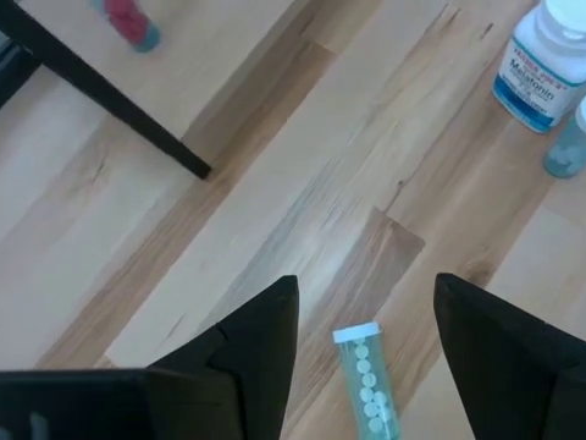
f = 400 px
- If the white bottle at (x=565, y=47) were knocked straight sideways toward the farther of the photo's left and right edges, which edge would it head for, right or left?
- Left.
- Suppose a camera move to centre the white bottle at (x=565, y=47) is too large. Which side of centre will the white bottle at (x=565, y=47) end up on, right or left?
- Left.
